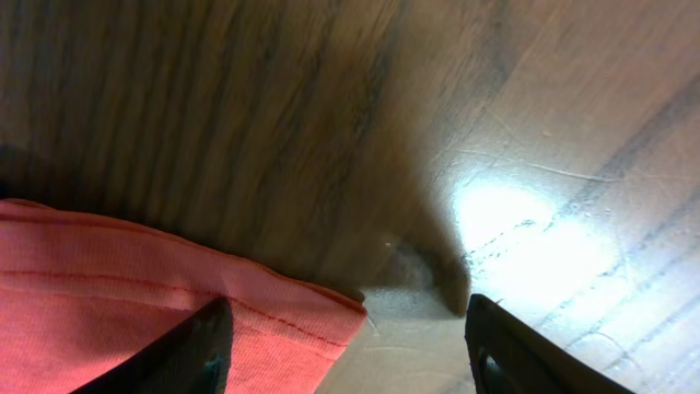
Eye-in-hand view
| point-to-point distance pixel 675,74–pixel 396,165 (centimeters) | 6.5 |
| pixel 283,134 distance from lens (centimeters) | 8.1 |
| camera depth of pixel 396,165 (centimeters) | 8.4 |
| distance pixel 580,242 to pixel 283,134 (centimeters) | 8.1 |
